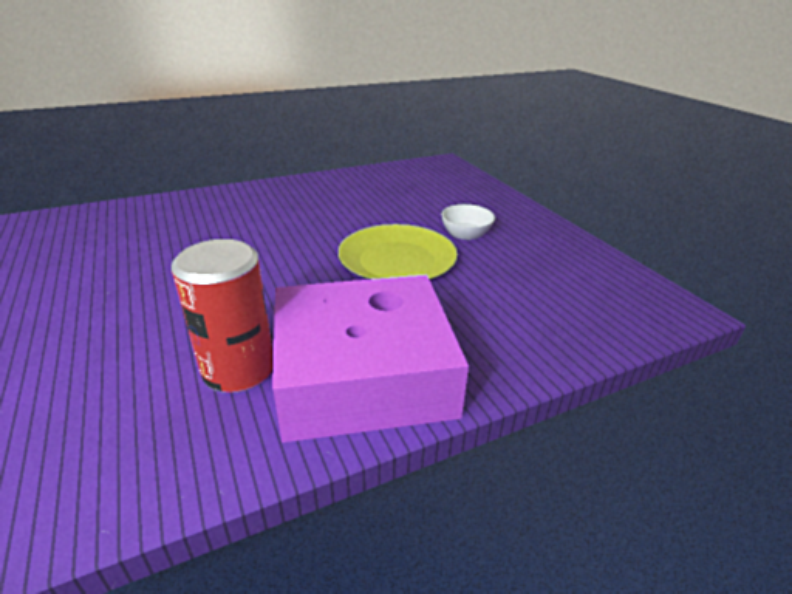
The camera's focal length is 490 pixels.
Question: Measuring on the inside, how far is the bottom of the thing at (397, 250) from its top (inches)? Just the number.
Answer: 0.5

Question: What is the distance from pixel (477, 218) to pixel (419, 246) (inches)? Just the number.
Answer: 4.5

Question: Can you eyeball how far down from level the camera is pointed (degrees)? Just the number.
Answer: 34

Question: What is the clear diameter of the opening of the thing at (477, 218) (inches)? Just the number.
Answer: 2.8

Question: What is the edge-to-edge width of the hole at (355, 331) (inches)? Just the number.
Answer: 0.7

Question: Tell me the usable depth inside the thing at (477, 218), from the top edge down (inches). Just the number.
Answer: 0.9

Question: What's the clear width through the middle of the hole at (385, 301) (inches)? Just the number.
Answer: 1.3

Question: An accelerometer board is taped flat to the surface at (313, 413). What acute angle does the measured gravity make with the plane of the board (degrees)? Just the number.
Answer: 0

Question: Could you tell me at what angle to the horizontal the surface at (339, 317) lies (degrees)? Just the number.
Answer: 0

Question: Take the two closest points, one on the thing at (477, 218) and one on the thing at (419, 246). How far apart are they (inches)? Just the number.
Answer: 0.9

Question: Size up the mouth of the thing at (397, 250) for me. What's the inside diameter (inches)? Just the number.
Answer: 5.8

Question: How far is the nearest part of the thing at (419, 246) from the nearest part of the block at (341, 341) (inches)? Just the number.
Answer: 2.3

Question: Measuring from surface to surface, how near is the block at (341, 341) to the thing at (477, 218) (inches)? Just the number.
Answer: 7.6

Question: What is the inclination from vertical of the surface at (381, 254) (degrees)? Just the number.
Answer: 90

